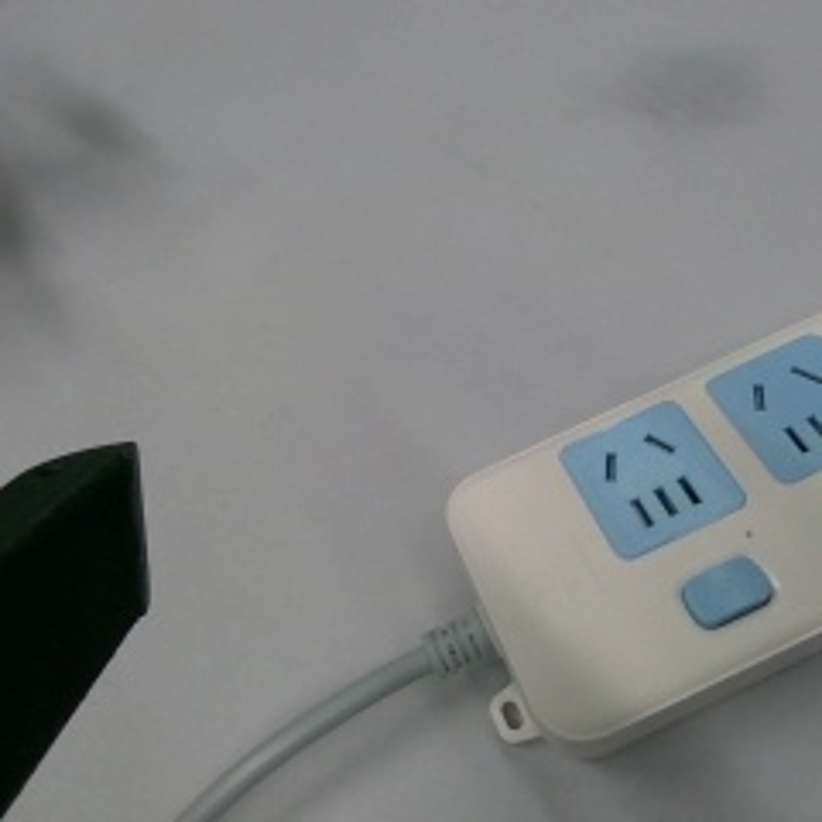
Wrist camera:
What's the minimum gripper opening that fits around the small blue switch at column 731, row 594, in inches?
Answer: ~0.5 inches.
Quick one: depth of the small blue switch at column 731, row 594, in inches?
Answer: ~6.4 inches.
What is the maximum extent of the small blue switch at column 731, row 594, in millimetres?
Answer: ~20 millimetres.
